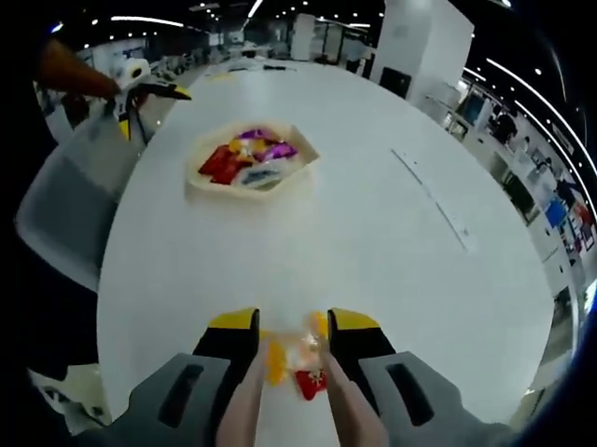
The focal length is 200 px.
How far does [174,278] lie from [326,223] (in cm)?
20.0

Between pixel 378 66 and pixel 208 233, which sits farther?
pixel 378 66

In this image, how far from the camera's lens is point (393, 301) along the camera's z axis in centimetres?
19.8

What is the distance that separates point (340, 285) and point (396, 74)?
9.769 ft

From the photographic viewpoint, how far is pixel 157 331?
0.486 ft

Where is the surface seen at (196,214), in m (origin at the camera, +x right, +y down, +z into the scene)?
(-0.133, -0.015, 0.244)

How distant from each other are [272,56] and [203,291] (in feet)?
22.018

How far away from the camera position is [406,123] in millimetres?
580

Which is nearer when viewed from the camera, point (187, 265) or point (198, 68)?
point (187, 265)

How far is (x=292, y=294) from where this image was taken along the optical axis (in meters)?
0.196

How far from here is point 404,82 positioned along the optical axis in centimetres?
184.4

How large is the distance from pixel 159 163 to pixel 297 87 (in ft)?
2.096

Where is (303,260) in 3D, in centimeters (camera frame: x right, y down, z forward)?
(0.9, 4.0, 22.2)

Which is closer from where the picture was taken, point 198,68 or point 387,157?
point 387,157

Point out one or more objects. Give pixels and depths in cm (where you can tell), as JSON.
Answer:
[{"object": "white table", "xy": [373, 233], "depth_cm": 25.6}, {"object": "wooden hexagonal tray", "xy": [244, 188], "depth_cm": 25.9}, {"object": "chair", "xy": [56, 209]}, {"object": "small orange-and-red wrapped snack", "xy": [297, 361], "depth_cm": 15.2}]

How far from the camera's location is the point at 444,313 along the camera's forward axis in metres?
0.187

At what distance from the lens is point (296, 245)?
23.3 cm

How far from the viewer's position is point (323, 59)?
451.8 centimetres
